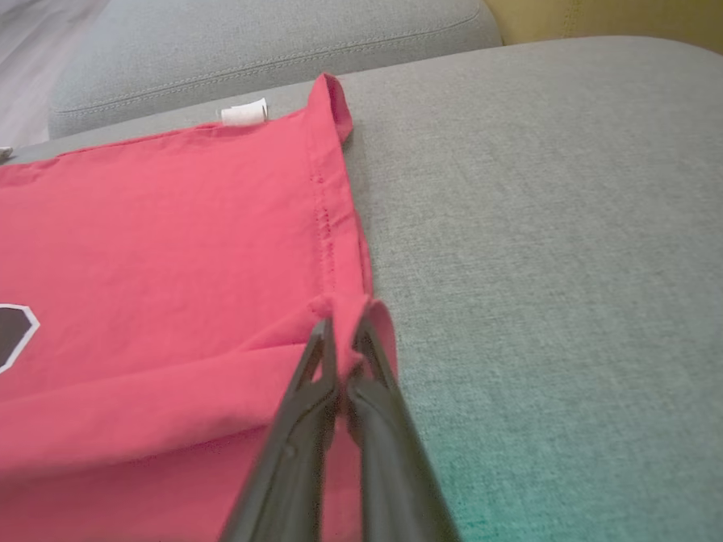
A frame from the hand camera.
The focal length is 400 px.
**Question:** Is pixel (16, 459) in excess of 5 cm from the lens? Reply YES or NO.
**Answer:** YES

